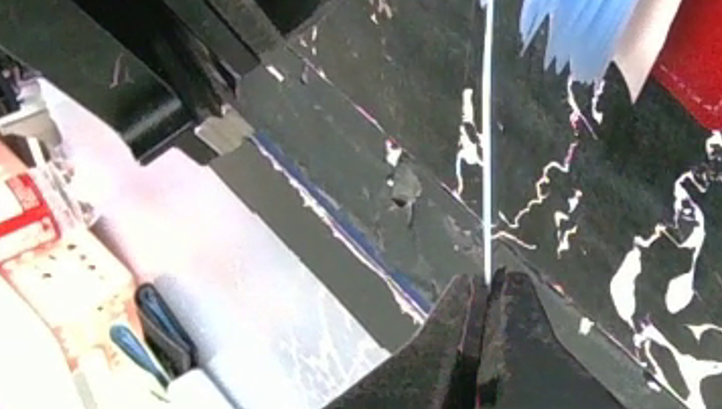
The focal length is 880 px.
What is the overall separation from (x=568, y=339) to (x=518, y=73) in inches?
3.35

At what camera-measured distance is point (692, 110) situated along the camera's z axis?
172 millimetres

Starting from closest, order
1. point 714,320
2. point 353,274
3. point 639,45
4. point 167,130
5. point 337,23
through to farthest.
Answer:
point 167,130
point 639,45
point 714,320
point 337,23
point 353,274

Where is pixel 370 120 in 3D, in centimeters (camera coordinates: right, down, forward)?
(0.4, -2.9, 30.4)

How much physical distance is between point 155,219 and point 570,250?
1.478ft

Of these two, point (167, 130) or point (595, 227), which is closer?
point (167, 130)

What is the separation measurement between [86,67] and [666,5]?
0.099m

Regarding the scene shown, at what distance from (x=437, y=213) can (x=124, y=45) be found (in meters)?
0.178

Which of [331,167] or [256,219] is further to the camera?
[256,219]

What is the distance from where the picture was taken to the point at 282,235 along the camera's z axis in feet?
1.417

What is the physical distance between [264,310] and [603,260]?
32.1cm

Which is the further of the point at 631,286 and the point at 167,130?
the point at 631,286

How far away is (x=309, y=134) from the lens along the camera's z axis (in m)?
0.354

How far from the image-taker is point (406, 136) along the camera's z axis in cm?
28.7

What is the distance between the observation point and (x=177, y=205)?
22.59 inches

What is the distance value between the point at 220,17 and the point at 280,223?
28.7cm

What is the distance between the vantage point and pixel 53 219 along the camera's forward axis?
2.573 ft

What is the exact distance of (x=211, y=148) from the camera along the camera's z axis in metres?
0.142

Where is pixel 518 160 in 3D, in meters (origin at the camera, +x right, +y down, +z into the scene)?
(0.043, -0.012, 0.239)

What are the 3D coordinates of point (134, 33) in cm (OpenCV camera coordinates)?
(-3.1, -2.4, 13.1)

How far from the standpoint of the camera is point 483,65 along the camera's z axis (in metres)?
0.233

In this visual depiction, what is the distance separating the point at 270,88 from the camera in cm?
36.8

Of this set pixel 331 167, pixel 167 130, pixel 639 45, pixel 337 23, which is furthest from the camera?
pixel 331 167
